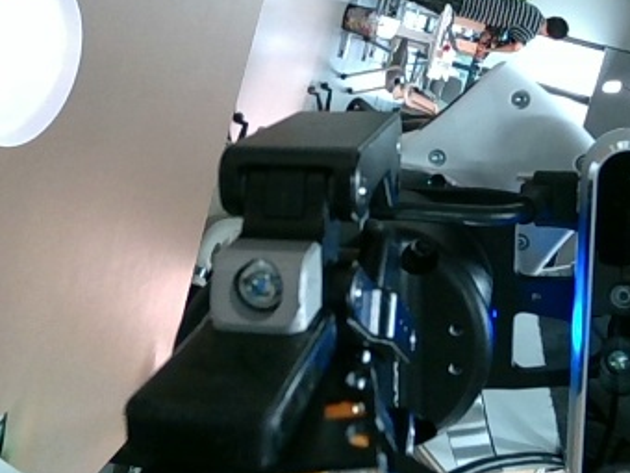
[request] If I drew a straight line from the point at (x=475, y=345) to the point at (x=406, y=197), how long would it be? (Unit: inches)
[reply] approx. 2.0 inches
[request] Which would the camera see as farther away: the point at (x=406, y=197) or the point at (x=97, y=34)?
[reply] the point at (x=97, y=34)
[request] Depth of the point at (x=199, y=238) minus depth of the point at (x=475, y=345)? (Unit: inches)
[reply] approx. 51.5 inches
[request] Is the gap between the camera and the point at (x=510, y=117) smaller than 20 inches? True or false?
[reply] true
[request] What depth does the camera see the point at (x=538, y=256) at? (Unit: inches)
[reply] approx. 9.2 inches
